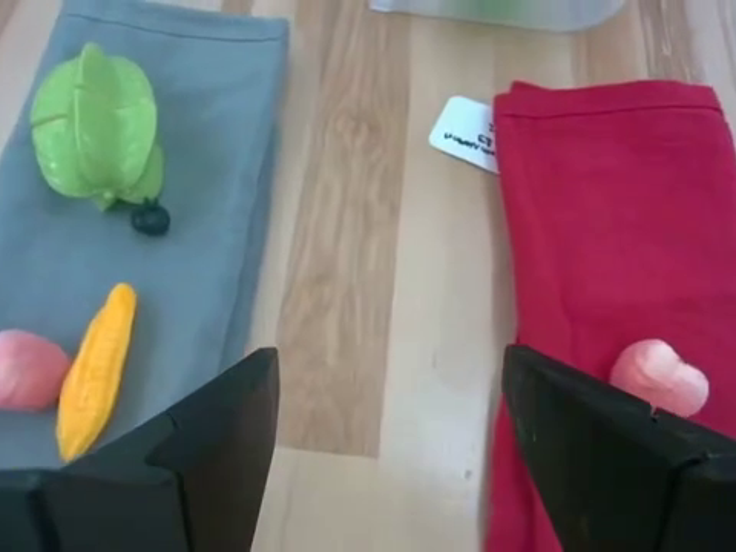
The depth gap between the point at (126, 132) and the farther white tag at (468, 126) is 64mm.
The depth gap between the dark berry at (149, 220) and the farther point at (347, 147) is 39mm.
The depth gap between the point at (316, 313) and the farther point at (394, 111) is 44mm.
